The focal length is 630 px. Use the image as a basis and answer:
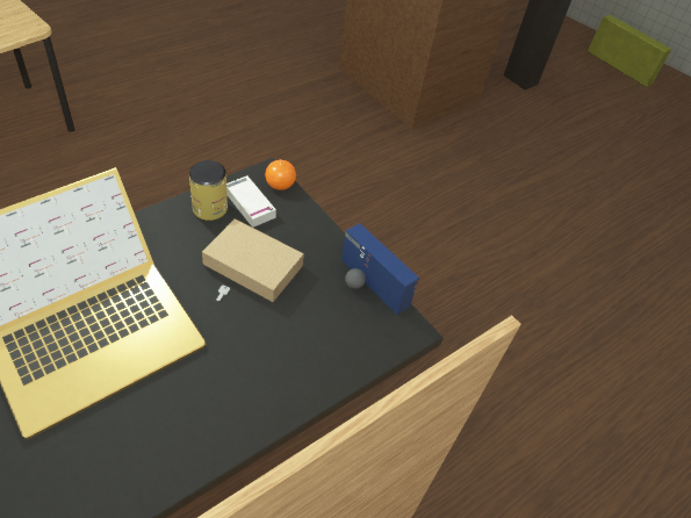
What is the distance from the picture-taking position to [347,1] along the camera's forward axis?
276.1 centimetres

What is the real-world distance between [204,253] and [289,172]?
0.278 meters

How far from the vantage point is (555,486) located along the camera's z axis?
180.7cm

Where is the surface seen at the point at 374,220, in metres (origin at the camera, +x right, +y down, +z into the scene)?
(0.110, -0.149, 2.396)

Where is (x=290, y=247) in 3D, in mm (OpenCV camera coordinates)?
(-108, -22, 1236)

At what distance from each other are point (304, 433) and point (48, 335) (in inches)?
36.08

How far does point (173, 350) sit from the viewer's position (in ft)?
3.577

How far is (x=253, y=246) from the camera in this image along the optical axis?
1.227m

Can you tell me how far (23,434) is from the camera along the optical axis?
96.4 centimetres

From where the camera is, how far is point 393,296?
1190 millimetres

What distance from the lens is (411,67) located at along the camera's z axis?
2.607 m

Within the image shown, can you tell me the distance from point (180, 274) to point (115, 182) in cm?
21.4

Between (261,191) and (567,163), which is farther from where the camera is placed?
(567,163)

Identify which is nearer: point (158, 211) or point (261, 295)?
point (261, 295)

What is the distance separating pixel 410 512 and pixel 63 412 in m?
0.979

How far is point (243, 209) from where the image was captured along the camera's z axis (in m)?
1.314
